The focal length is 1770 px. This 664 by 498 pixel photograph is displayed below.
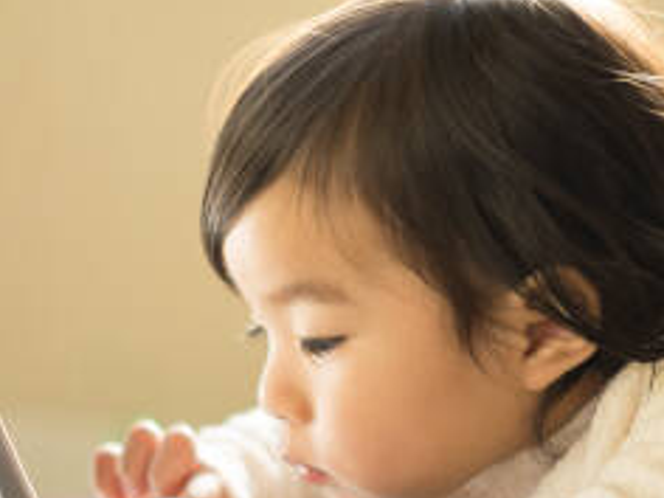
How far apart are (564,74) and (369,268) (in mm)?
127

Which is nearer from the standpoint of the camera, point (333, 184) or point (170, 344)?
point (333, 184)

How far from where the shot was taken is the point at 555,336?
2.72ft

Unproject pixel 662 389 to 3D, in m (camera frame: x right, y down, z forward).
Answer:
(0.14, 0.06, 0.77)

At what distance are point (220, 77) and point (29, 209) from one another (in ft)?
0.92

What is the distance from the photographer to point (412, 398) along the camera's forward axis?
826 mm

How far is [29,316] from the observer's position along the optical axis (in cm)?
193

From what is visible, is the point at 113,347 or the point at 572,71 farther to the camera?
the point at 113,347

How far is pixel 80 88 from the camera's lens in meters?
1.91

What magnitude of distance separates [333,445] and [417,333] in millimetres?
68

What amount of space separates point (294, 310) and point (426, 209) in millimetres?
79

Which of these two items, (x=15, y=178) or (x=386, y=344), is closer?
(x=386, y=344)

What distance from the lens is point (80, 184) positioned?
1922 mm

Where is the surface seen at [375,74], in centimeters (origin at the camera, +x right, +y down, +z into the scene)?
(2, -8, 83)

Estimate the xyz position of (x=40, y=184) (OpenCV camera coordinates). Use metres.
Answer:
(-0.32, -0.07, 1.91)

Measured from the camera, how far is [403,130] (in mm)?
819

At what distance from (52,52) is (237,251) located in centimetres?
109

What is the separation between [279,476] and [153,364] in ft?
3.22

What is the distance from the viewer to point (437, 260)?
2.66 feet

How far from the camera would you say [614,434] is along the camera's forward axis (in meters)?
0.79

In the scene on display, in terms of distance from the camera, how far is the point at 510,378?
0.84 meters
